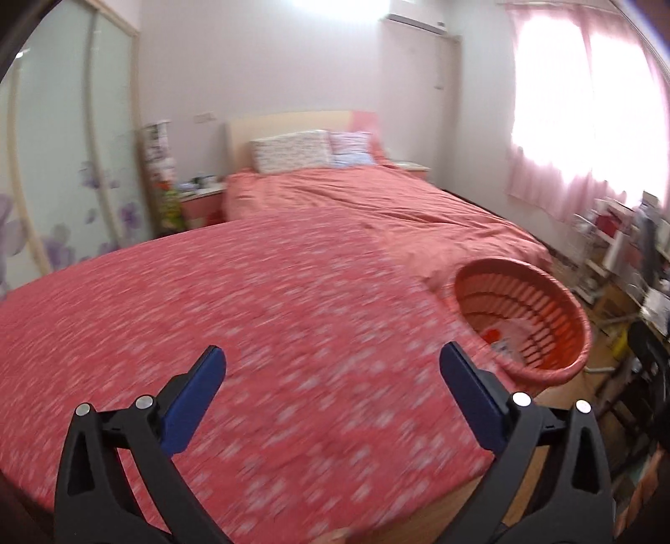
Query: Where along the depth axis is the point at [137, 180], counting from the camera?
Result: The depth is 1.7 metres.
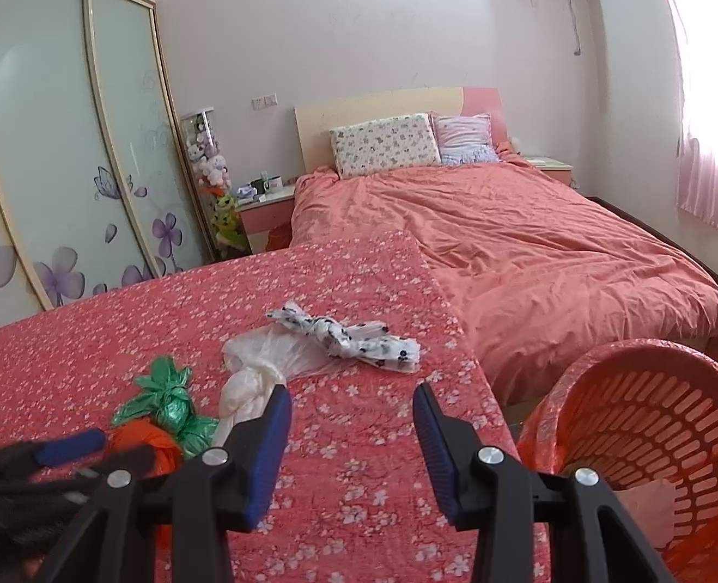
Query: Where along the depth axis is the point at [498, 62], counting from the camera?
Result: The depth is 2.0 metres.
